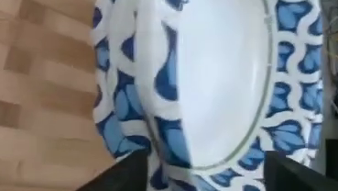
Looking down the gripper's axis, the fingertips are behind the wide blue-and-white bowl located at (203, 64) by 108 millimeters.
